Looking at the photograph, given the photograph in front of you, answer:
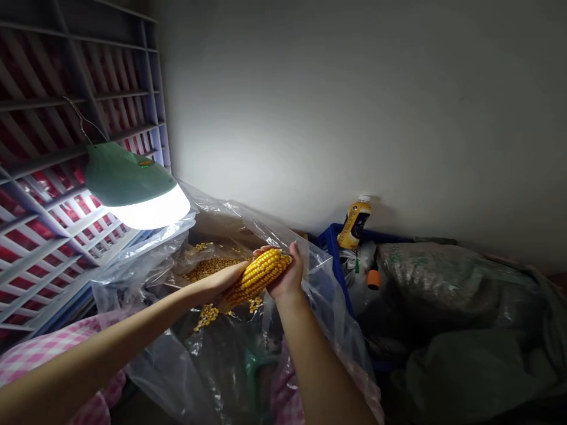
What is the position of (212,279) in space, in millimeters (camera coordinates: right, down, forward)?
(-105, 132, 269)

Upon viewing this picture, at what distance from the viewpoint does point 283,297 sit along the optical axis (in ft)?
0.899

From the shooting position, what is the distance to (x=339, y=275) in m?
0.483

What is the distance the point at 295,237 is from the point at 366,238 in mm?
339

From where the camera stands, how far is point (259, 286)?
282 mm

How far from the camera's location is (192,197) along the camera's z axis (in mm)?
577

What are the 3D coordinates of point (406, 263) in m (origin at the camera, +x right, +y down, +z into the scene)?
(0.346, 0.193, 0.545)

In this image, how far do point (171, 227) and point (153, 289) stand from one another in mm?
230

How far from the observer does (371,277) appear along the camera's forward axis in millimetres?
510

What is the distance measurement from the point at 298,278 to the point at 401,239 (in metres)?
0.591

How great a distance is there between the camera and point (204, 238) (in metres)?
0.712

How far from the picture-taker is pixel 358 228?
57.2cm

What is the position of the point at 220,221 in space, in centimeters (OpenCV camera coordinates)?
(-21.4, 3.8, 61.4)

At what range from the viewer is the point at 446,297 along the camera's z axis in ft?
1.443

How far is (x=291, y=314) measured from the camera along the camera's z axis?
0.261 m
